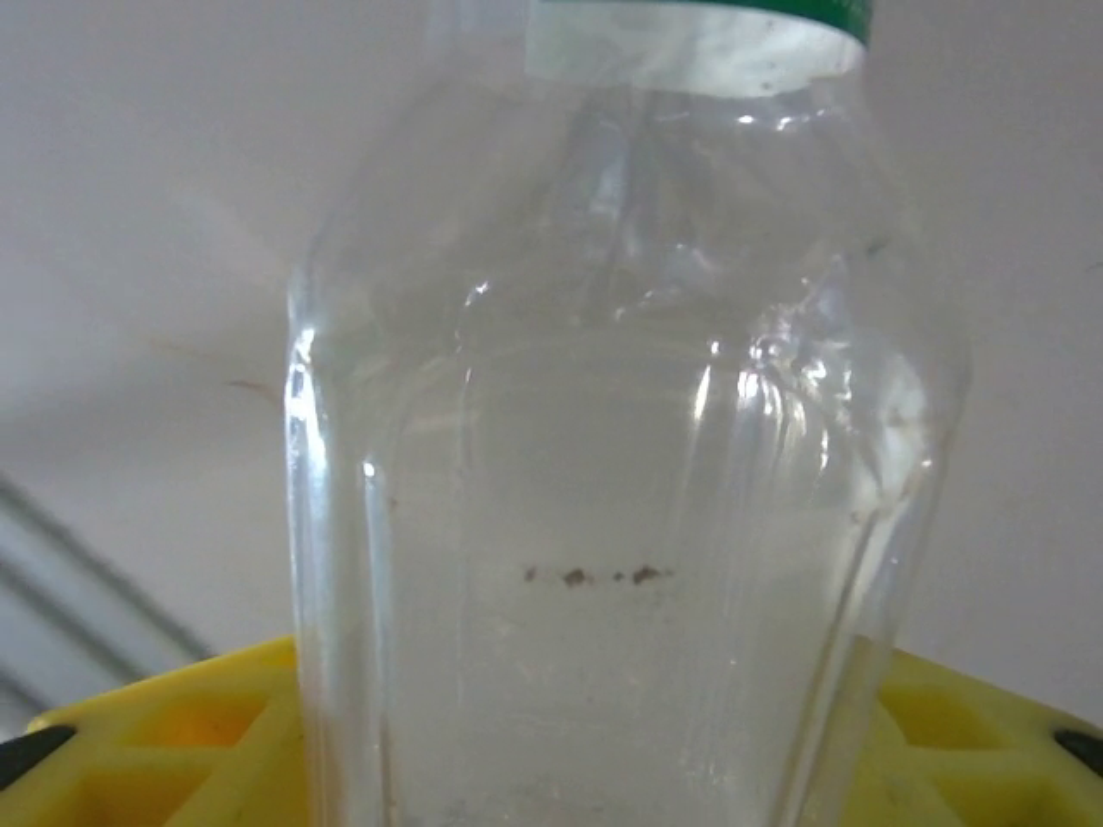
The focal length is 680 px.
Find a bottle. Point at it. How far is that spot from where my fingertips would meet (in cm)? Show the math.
Where the fingertips would meet: pixel (557, 655), depth ≈ 9.4 cm
Bottle: pixel (564, 207), depth ≈ 13.6 cm
Forward = object depth - fingertip depth = 13.6 - 9.4 = 4.2 cm
Right of the fingertips ≈ 0.2 cm
Down from the fingertips ≈ -7.5 cm
Straight-line distance = √(forward² + right² + down²) = √(4.2² + 0.2² + (-7.5)²) = 8.6 cm
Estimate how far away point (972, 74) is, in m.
0.125
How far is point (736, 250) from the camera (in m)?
0.134
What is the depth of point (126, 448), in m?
0.160
